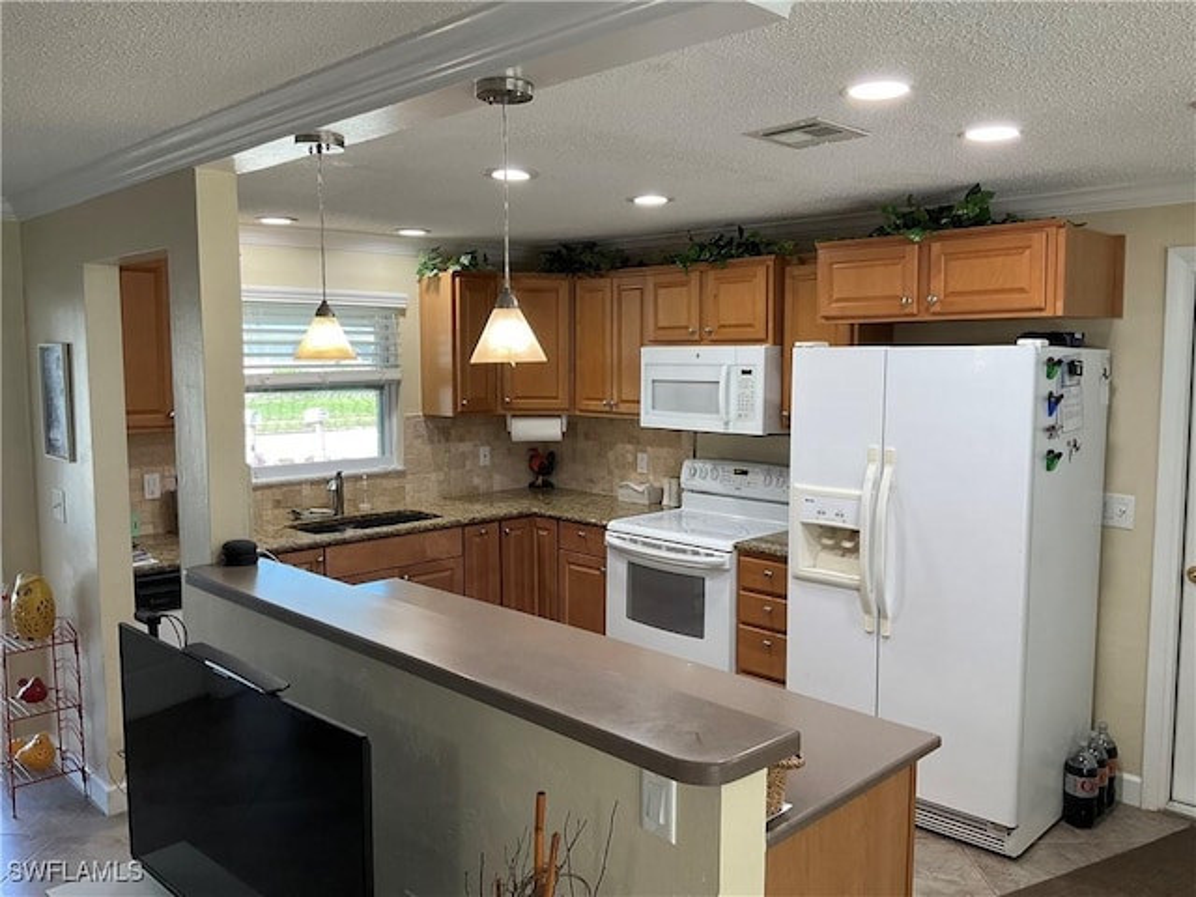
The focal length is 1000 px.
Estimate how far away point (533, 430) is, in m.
5.656
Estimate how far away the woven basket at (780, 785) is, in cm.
174.6
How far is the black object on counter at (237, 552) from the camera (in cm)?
286.1
